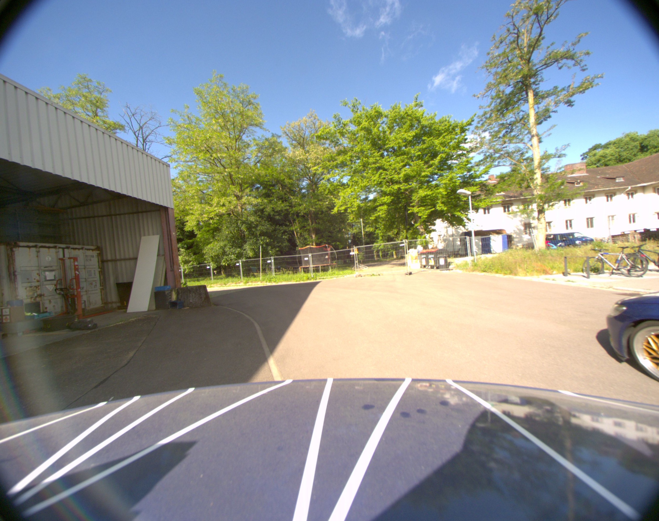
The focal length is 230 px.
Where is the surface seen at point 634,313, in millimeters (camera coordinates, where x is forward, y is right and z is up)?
(2433, 3192, -532)

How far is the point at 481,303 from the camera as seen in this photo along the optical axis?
592 centimetres

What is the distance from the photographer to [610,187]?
106 ft

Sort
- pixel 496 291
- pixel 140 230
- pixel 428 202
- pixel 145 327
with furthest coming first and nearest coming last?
pixel 428 202
pixel 140 230
pixel 496 291
pixel 145 327

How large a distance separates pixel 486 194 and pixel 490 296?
18.1 m

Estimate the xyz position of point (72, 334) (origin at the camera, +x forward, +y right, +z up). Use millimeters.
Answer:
(5924, -6603, -1825)

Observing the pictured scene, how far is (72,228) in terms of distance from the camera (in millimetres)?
9360

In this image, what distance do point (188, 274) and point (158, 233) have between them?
137 feet

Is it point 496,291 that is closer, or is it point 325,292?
point 496,291

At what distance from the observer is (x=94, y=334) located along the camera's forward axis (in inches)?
241

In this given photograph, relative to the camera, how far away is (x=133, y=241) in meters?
9.29

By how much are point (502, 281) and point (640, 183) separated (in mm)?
42985

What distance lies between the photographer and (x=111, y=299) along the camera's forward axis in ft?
30.7

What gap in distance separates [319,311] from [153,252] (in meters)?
7.10

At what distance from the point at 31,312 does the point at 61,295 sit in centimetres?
82

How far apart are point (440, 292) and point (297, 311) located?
4793 millimetres

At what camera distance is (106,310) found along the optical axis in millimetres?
9371

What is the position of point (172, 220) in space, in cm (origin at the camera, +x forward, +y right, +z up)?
(920, -629, 168)

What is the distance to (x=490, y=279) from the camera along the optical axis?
975 cm

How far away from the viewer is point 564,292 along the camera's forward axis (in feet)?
20.8

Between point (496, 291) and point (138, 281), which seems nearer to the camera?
point (496, 291)

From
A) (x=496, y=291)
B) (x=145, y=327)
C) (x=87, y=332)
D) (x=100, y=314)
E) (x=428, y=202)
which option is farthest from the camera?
(x=428, y=202)

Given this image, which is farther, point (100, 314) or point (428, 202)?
point (428, 202)
